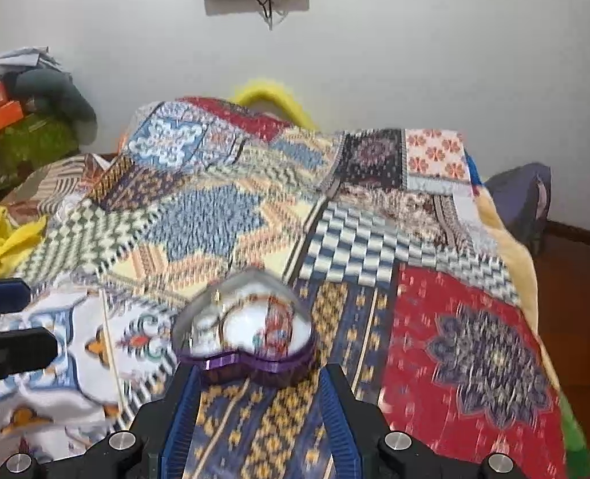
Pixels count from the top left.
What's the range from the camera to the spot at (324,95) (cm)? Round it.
136

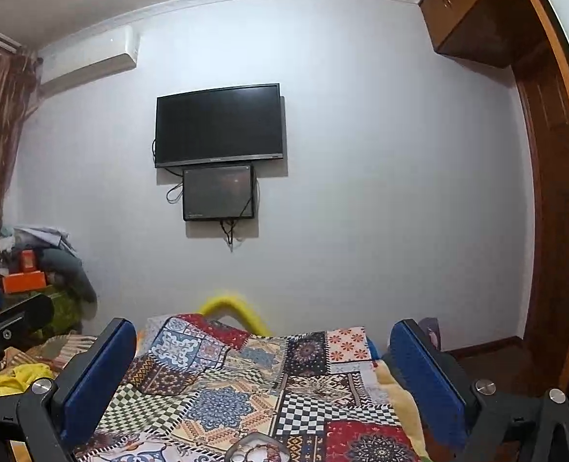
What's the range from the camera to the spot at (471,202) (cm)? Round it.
163

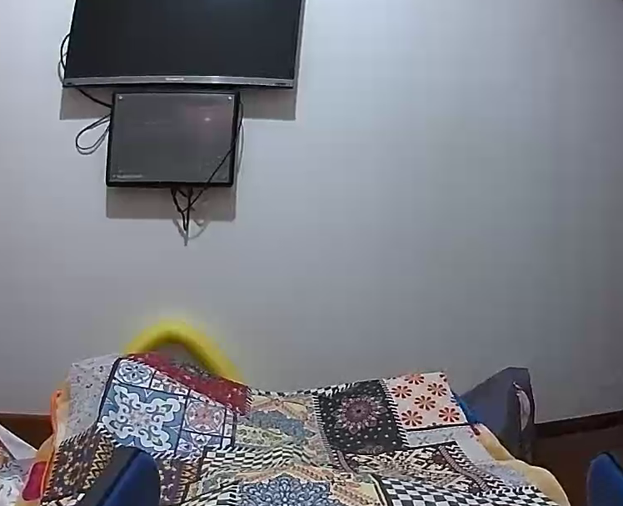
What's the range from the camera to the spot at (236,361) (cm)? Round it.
165

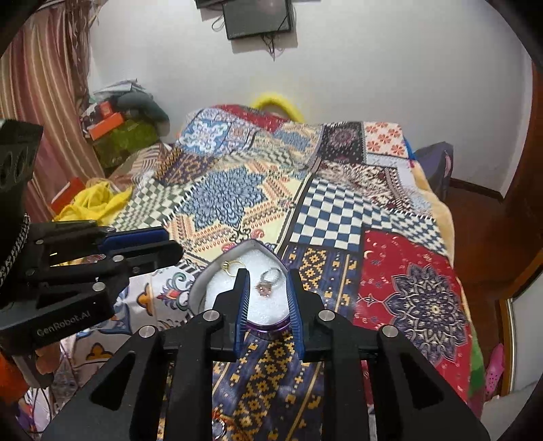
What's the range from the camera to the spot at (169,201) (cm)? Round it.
32

